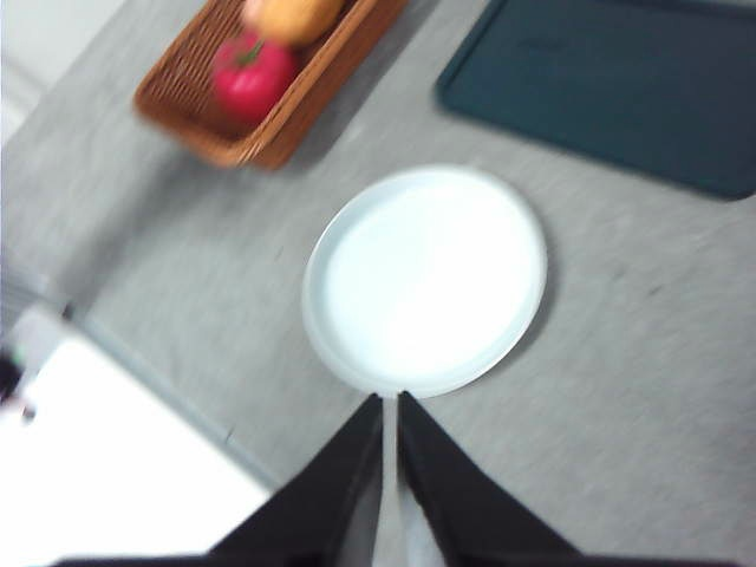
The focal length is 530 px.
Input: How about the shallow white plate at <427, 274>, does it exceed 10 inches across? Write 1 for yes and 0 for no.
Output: 0
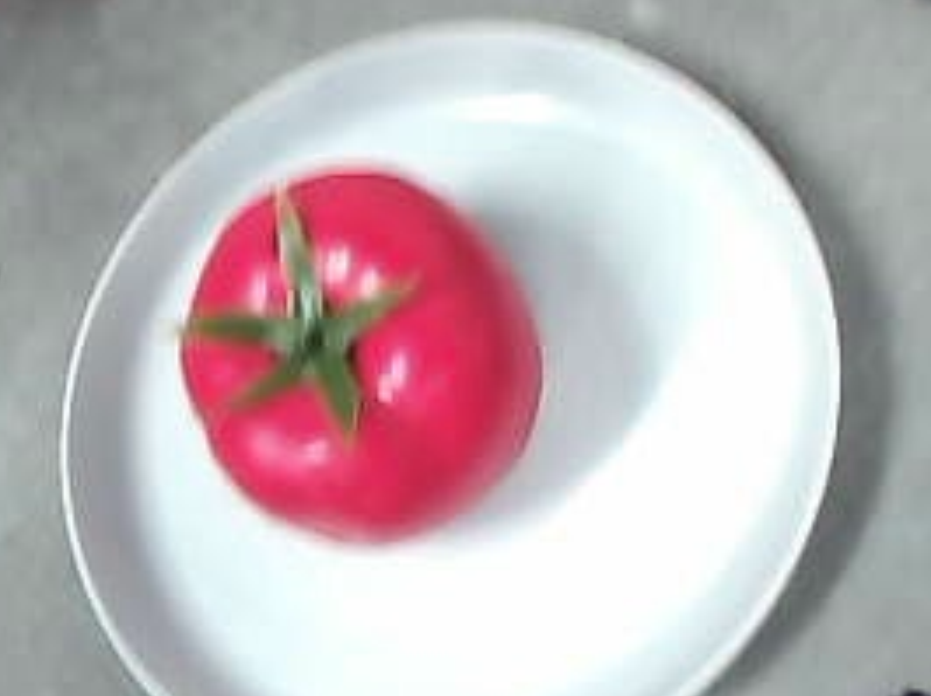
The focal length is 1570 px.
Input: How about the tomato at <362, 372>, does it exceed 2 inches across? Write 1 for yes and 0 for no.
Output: 1
